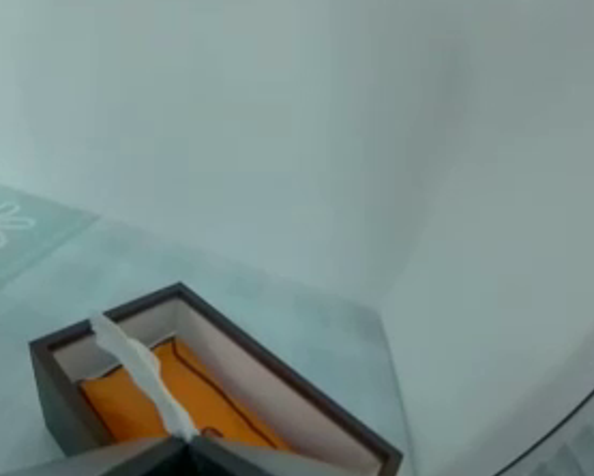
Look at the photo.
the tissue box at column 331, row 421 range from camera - 20 centimetres
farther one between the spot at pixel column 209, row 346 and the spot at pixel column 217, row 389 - The spot at pixel column 209, row 346
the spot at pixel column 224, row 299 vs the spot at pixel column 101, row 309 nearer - The spot at pixel column 101, row 309
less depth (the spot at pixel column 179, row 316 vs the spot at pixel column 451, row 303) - The spot at pixel column 179, row 316
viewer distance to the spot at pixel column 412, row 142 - 43 centimetres
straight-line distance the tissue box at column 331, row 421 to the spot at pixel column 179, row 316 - 14 centimetres
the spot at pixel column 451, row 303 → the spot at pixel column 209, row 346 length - 28 centimetres
